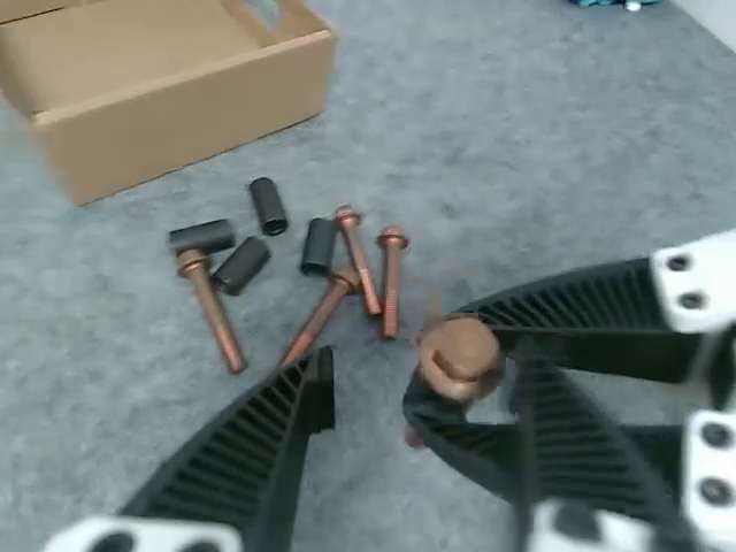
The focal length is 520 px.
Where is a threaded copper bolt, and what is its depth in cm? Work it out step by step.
Location: (346, 281)
Opposite edges: (283, 356), (353, 272)
Span in pixels = sqrt((353 - 283)^2 + (356 - 272)^2) = 109 px
Real span: about 6.5 cm
Depth = focal length * real span / span in pixels = 520 * 6.5 / 109 = 31.0 cm
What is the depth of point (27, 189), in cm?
30.4
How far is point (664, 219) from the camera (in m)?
0.397
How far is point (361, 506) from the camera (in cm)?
25.4
